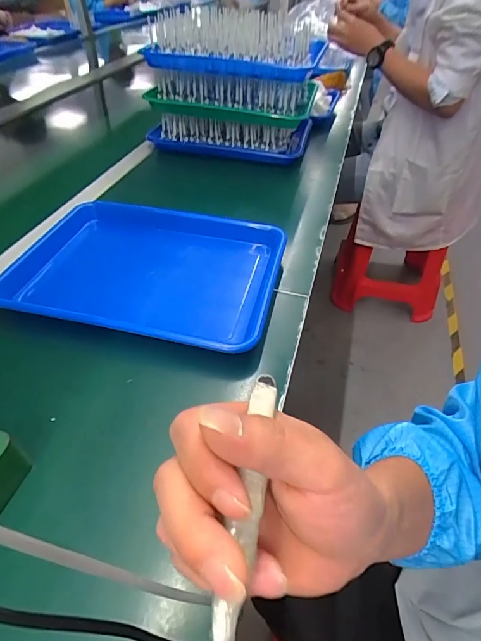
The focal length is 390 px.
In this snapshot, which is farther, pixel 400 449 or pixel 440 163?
pixel 440 163

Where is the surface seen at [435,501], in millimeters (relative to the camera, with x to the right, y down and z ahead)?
(139, 129, 282)

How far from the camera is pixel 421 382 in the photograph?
1350mm

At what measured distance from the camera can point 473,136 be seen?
1071 mm

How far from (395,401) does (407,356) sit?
0.236 m

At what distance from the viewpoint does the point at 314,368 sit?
4.191 ft

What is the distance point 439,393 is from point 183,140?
111.3cm

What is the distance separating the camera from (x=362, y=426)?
1.232m

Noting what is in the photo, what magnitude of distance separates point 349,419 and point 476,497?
3.151ft

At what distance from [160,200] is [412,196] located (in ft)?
2.515

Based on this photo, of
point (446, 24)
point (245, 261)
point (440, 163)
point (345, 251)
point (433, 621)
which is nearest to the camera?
point (433, 621)

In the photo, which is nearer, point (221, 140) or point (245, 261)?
point (245, 261)

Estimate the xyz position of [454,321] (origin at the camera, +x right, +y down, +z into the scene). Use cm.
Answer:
(83.6, 0.4, 153.5)

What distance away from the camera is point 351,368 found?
1.359m

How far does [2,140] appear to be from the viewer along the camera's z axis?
2198 mm

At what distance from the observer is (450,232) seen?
133.1cm

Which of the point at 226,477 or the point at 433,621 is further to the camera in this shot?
the point at 433,621

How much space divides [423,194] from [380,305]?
0.503 meters

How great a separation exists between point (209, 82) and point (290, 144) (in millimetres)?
215

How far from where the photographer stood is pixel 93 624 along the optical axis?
174 millimetres

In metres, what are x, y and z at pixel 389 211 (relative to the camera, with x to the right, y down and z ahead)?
(0.483, -0.354, 1.265)

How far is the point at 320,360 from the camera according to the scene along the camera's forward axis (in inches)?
52.08

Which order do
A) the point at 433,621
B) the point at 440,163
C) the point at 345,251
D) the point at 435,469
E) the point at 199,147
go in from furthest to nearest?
the point at 345,251, the point at 440,163, the point at 199,147, the point at 433,621, the point at 435,469
